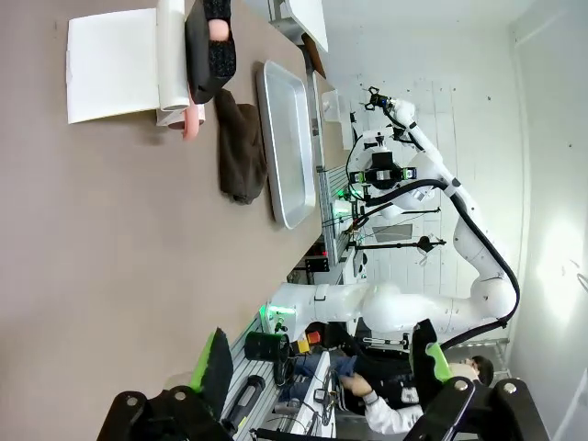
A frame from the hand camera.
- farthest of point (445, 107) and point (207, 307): Point (445, 107)
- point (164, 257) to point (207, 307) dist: 0.11 m
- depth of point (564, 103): 2.06 m
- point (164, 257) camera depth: 0.36 m
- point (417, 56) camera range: 3.27 m
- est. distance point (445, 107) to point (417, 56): 0.67 m
